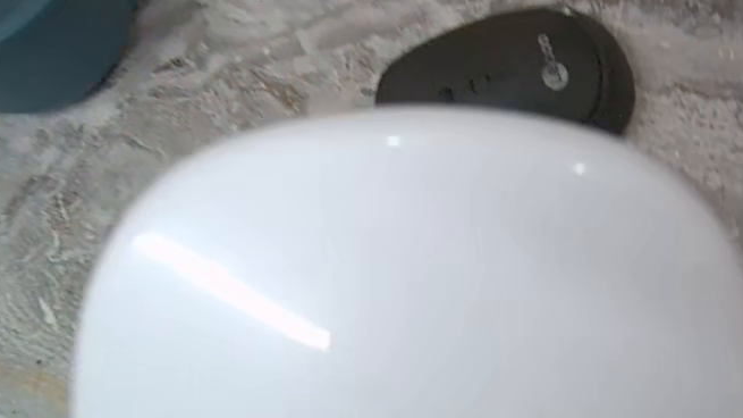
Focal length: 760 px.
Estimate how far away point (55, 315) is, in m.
0.29
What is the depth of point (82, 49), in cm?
29.3
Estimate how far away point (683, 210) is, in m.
0.06
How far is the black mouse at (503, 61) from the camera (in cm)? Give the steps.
Actual span ~ 8.4 cm
Opposite edges: (410, 50), (633, 77)
Span in the image = sqrt((633 - 410)**2 + (77 - 50)**2) = 225 px
Depth = focal length * actual span / span in the image = 760 * 8.4 / 225 = 28.4 cm
